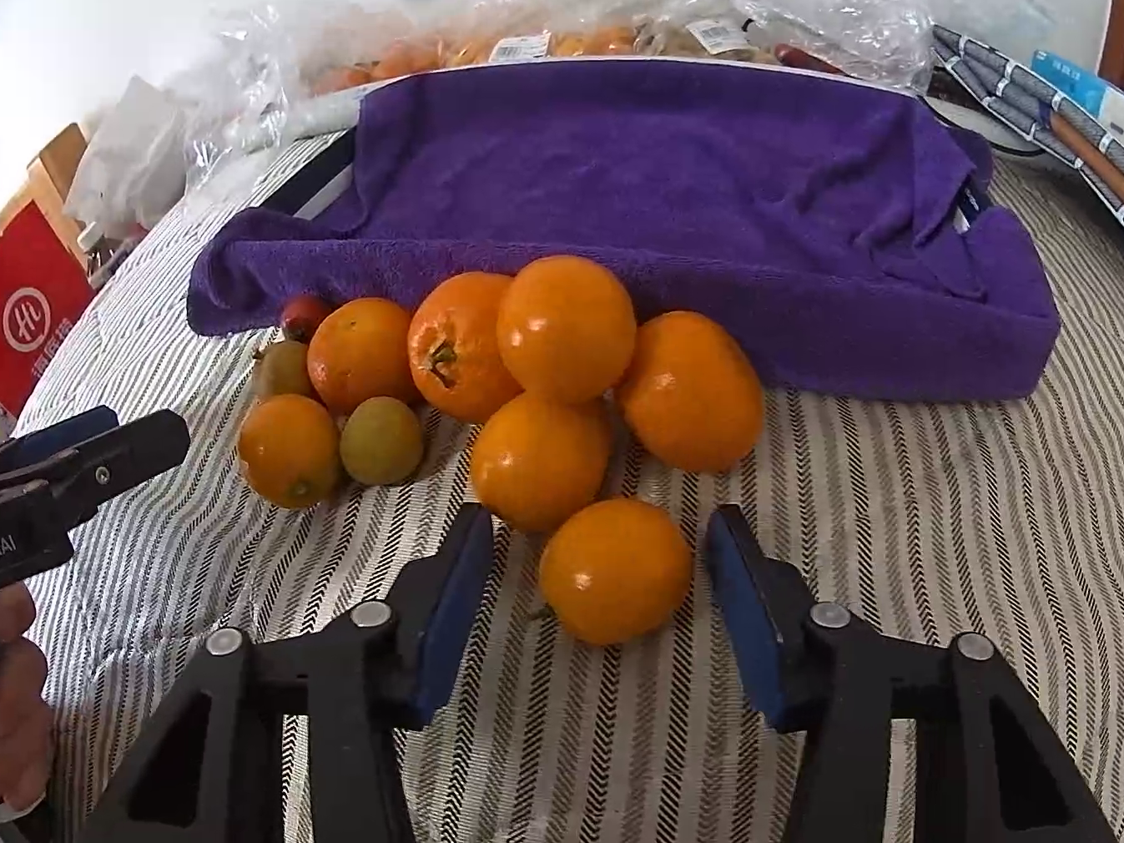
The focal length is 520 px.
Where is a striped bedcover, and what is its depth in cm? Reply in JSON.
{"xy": [597, 764], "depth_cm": 9.0}
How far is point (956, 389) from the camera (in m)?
0.13
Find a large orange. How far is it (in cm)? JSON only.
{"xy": [564, 315], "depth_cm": 10.8}
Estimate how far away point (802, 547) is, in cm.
11.9
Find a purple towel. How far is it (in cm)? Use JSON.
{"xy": [787, 206], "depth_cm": 19.4}
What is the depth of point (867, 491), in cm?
12.6
